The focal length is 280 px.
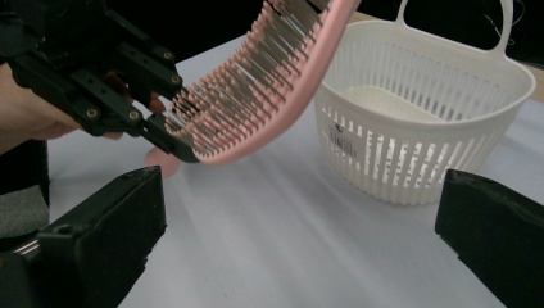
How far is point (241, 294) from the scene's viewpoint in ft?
0.702

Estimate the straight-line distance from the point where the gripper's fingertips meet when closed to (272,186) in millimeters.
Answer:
168

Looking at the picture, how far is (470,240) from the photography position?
77mm

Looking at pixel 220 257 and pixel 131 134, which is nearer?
pixel 131 134

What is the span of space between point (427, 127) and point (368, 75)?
15.1 cm

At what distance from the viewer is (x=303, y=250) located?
0.229 meters

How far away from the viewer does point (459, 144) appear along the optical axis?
0.176 m

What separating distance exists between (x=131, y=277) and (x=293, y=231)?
0.185m

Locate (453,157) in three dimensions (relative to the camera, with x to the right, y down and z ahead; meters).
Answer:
(0.123, 0.002, 0.187)

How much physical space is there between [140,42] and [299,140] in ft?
0.603

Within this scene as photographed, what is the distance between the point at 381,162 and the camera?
20.3cm

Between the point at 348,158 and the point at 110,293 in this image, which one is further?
the point at 348,158

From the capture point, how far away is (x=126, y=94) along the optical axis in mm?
217

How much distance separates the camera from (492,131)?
174 mm

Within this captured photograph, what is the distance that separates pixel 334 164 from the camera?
0.269 metres

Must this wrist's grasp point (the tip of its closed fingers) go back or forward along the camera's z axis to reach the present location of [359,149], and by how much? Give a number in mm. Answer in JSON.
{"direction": "forward", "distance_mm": 98}

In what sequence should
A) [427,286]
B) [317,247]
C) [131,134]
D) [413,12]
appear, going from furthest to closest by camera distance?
[413,12] > [317,247] > [427,286] > [131,134]

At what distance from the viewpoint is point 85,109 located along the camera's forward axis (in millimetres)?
161

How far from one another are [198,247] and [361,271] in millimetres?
139

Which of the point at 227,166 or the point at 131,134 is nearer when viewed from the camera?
the point at 131,134

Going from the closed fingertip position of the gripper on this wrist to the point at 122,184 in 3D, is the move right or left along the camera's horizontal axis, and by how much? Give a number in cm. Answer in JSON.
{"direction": "left", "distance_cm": 4.8}

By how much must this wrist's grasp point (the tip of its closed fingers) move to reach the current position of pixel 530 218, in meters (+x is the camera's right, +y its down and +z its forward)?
(0.048, 0.006, -0.051)

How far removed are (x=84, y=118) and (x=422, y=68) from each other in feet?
0.867

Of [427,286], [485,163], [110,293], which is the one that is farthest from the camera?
[485,163]

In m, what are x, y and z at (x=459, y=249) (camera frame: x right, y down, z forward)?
(0.055, 0.028, 0.080)

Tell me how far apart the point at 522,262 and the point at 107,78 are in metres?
0.246

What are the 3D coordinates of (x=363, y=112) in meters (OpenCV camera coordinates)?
(0.061, -0.028, 0.182)
